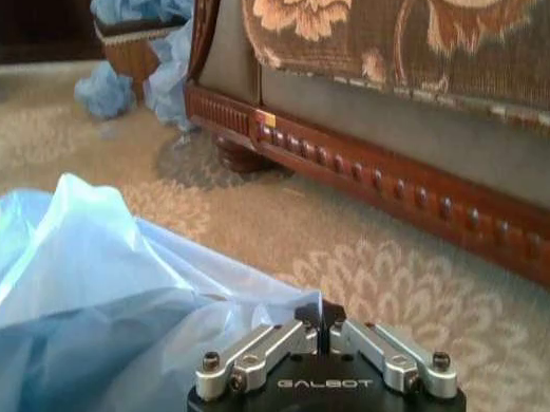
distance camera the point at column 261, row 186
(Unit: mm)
Roughly 851 millimetres from the viewpoint.
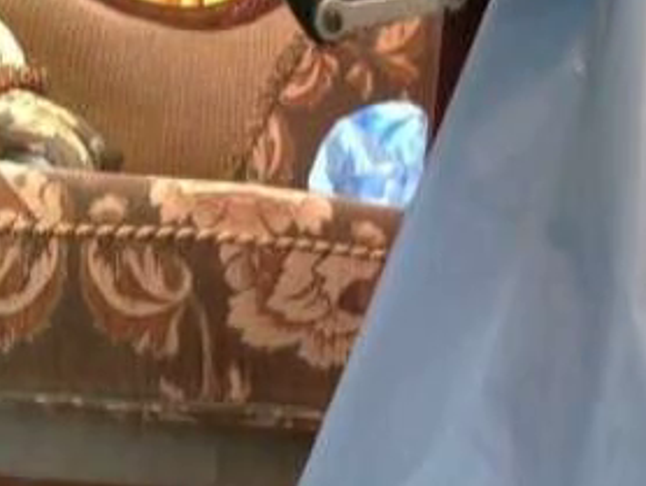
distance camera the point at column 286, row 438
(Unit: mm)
Roughly 1056 millimetres from the viewpoint.
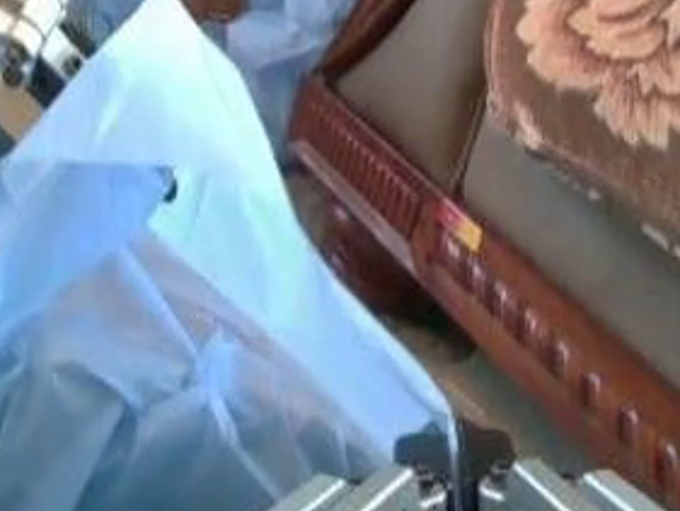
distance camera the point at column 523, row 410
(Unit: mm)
Roughly 893 millimetres from the viewpoint.
